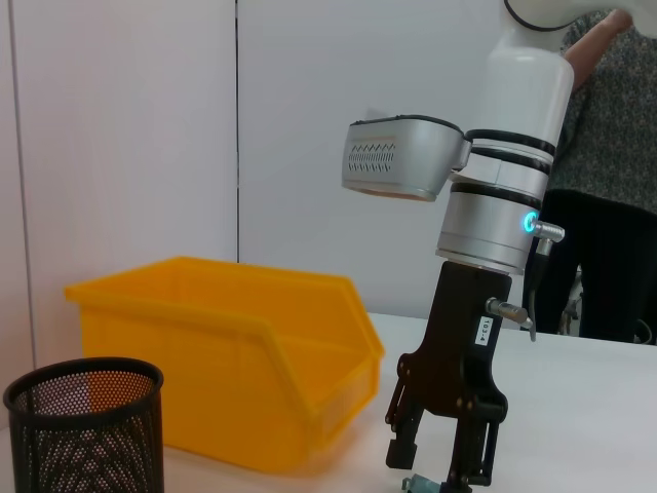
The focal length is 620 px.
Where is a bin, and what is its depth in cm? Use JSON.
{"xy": [268, 354], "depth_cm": 42.0}
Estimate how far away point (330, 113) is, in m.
0.849
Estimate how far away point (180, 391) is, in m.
0.468
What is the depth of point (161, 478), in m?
0.372
